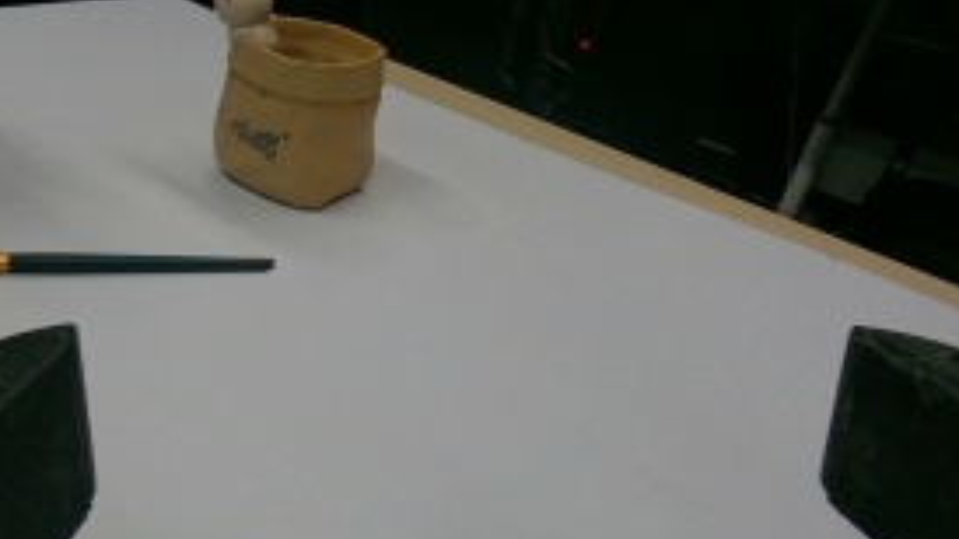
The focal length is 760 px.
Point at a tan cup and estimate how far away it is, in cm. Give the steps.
Location: (302, 89)
Edges: (220, 97), (371, 127)
Apparent size = √((371 - 220)² + (127 - 97)²) = 154 px
Actual size ≈ 7.8 cm
Distance = focal length × actual size / apparent size = 760 × 7.8 / 154 = 38.5 cm
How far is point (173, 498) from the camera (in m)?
0.23
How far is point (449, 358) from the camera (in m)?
0.30
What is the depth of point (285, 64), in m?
0.35
